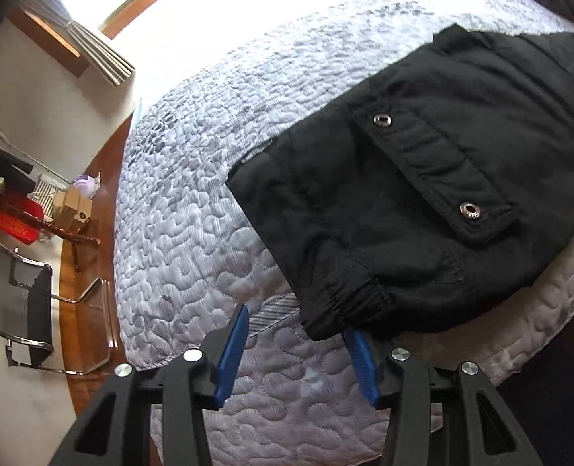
Depth of the surface at (206, 301) from the viewer, in cm? A rough figure will do. Answer in a sentence. In camera coordinates, the surface at (206, 301) has a depth of 20 cm.
Assess if the surface at (242, 227) is at a larger distance from the camera than the surface at (184, 68). Reply YES or NO. NO.
Is the surface at (251, 295) farther from the camera than the surface at (483, 155)? Reply YES or NO. YES.
